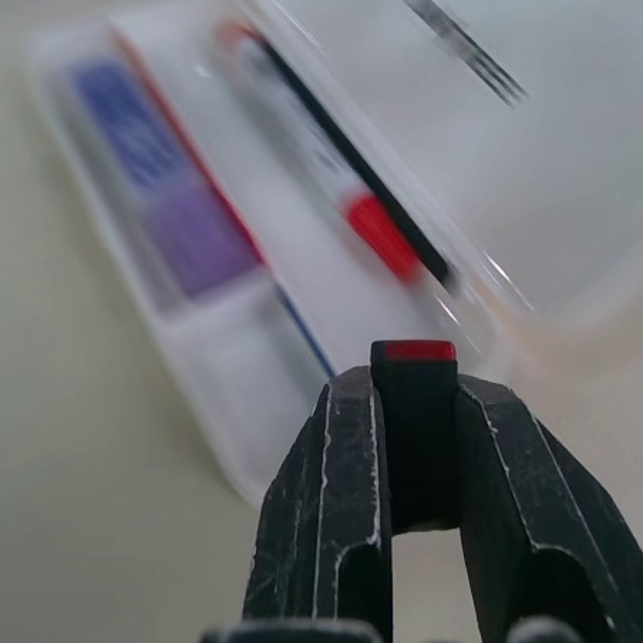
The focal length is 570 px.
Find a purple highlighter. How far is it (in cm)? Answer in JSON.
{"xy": [151, 177], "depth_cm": 18.8}
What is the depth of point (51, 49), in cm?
22.6
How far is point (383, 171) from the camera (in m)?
0.195
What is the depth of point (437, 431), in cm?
8.6
